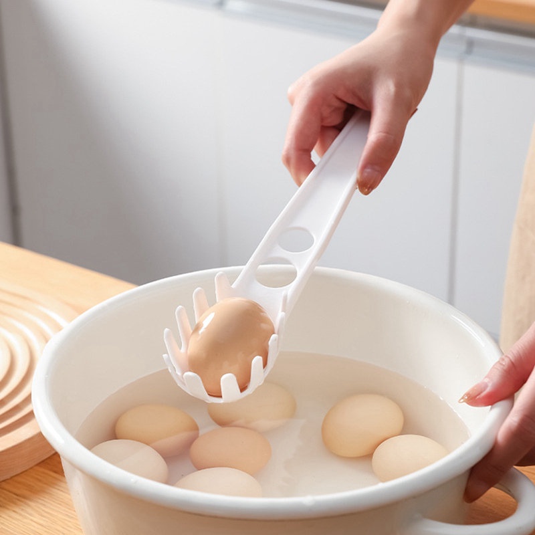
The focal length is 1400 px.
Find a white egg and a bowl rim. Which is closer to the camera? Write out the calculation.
White egg: pixel (257, 409), depth ≈ 86.8 cm
Bowl rim: pixel (263, 504), depth ≈ 66.0 cm
Compare the depths: 66.0 < 86.8
Closer to the camera: bowl rim
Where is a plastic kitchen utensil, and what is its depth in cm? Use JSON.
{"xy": [274, 249], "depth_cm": 86.3}
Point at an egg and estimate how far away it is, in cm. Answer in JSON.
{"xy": [229, 342], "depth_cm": 82.1}
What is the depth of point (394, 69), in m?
0.969
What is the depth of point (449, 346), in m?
0.827
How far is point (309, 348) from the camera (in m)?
0.911
